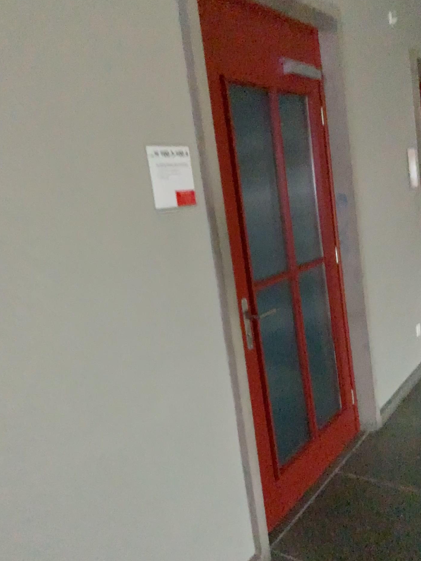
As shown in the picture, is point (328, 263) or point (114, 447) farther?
point (328, 263)

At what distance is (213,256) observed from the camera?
1809 millimetres

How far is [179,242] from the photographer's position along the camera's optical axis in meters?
1.67

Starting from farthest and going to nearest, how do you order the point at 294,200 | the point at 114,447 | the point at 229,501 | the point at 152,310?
the point at 294,200 > the point at 229,501 > the point at 152,310 > the point at 114,447

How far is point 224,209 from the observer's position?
74.2 inches

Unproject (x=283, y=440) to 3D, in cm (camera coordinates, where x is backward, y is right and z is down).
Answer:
(-247, 37, 82)

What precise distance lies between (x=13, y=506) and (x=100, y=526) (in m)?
0.30

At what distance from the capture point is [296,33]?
2.50 m

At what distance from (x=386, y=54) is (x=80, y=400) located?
10.7 ft

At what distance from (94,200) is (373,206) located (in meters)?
2.32

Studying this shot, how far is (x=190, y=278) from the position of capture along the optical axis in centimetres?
172

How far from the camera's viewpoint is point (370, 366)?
3.09m

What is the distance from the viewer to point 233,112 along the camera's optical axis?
2026 mm

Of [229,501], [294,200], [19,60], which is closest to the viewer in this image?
[19,60]

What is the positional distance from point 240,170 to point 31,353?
1.18m

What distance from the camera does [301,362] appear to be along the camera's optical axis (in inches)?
104

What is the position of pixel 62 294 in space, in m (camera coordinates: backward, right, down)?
(-1.31, -0.40, 0.04)

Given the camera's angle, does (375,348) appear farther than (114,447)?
Yes

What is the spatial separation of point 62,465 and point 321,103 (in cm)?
227

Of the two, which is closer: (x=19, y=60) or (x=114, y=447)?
(x=19, y=60)

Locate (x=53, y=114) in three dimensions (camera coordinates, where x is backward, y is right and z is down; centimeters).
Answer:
(-129, -42, -45)

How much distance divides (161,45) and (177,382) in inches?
45.3

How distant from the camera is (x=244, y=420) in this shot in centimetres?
191
